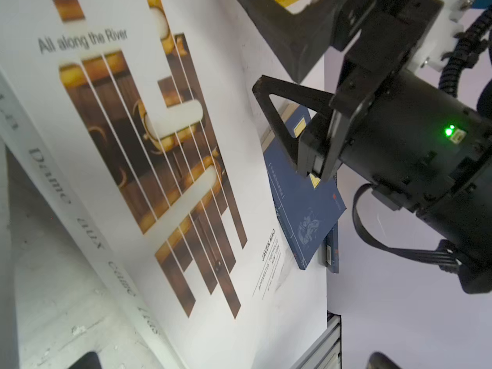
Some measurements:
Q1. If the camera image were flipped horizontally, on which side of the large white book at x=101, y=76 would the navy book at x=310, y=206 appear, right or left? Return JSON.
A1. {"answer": "left"}

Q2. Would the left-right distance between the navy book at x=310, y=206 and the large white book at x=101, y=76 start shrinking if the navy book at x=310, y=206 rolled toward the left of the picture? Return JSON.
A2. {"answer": "yes"}

